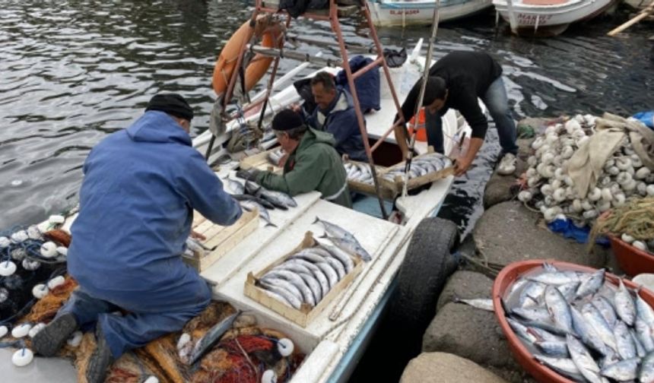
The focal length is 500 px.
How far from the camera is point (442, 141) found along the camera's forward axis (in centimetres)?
750

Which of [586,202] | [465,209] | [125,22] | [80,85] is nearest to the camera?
[586,202]

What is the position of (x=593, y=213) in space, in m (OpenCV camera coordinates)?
(2.87, 0.23, 5.43)

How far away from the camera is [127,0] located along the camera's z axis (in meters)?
22.0

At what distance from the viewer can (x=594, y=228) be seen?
512 centimetres

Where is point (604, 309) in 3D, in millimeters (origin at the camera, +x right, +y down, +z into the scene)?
(2121, 902, 3848)

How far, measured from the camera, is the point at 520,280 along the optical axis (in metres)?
4.20

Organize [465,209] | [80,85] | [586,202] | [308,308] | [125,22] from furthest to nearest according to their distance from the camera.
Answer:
1. [125,22]
2. [80,85]
3. [465,209]
4. [586,202]
5. [308,308]

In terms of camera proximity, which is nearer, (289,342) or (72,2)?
(289,342)

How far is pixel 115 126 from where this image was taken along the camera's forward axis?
10.9 meters

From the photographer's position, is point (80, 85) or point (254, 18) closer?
point (254, 18)

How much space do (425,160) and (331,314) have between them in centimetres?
304

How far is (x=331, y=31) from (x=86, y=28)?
8.73 meters

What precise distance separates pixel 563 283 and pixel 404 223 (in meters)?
1.98

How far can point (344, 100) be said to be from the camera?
692 centimetres

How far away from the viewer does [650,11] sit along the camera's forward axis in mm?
18344

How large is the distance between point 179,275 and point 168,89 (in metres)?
9.97

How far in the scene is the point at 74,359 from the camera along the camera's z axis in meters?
4.34

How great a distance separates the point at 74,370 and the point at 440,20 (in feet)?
62.9

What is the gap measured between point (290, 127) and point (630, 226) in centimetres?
348

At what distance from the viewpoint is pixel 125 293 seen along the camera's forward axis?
3760 mm

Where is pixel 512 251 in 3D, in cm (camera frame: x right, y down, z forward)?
(202, 66, 548)

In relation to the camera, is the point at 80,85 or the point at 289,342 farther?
the point at 80,85
